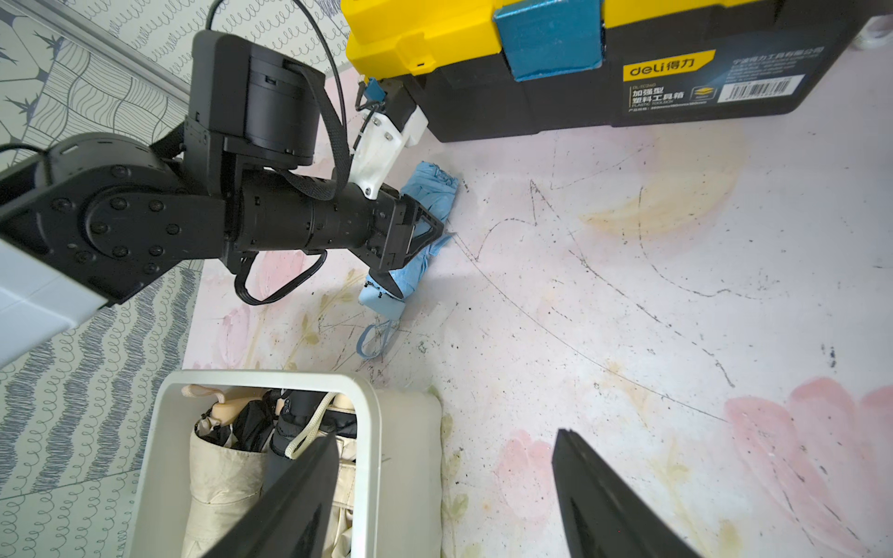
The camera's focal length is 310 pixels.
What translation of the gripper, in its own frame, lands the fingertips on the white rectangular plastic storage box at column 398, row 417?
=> Shift 35 mm to the left, 111 mm down and 105 mm forward.
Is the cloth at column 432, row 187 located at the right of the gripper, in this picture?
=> No.
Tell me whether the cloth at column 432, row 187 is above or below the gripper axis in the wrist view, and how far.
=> Around 15 mm up, I think.
